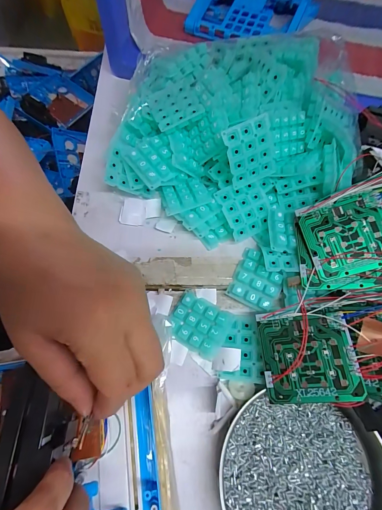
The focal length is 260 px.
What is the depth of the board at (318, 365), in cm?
22.2
